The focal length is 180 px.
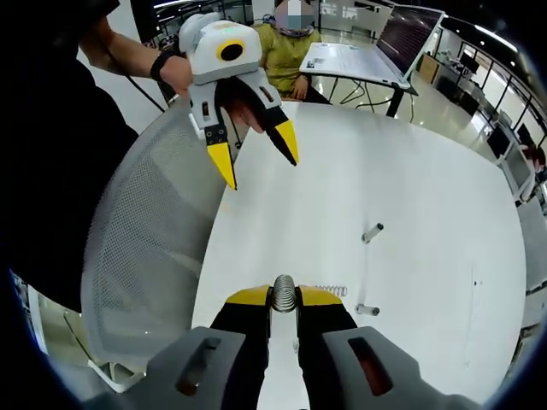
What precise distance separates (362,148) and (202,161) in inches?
13.73

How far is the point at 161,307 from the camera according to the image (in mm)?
262

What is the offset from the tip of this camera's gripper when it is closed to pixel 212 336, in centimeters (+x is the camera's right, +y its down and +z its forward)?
(-3.0, -1.4, -7.3)

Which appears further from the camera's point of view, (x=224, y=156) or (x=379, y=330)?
(x=379, y=330)

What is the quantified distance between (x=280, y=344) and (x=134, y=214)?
299 millimetres

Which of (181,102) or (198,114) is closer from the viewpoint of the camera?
(198,114)

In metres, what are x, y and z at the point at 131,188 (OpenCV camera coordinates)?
(-0.230, -0.032, 0.206)

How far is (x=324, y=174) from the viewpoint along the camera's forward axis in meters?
0.34

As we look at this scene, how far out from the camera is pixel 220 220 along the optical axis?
0.30m

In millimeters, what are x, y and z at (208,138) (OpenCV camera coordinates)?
(-71, -68, 156)

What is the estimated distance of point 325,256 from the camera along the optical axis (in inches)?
10.56

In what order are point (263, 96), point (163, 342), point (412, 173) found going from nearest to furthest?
point (263, 96) < point (163, 342) < point (412, 173)

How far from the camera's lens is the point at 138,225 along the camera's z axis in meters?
0.23

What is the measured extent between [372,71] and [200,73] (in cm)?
39.5

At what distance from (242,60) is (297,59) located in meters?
0.89

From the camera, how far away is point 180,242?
319 millimetres

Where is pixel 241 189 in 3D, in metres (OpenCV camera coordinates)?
(-0.074, -0.037, 0.332)

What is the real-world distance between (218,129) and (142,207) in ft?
0.64

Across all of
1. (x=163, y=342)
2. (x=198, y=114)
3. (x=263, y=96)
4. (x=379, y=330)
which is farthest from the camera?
(x=163, y=342)

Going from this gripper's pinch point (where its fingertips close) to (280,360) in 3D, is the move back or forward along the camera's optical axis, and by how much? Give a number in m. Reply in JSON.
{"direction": "forward", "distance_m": 0.072}

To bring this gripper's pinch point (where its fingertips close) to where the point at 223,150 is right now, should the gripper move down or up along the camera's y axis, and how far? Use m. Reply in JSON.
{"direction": "up", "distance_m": 0.117}

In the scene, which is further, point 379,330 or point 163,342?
point 163,342

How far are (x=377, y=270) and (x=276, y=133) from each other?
0.25 metres

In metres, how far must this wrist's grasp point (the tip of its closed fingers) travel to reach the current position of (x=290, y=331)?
0.15

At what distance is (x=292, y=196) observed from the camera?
1.046 ft

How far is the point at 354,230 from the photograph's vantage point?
284 millimetres

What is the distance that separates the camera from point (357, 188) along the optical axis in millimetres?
320
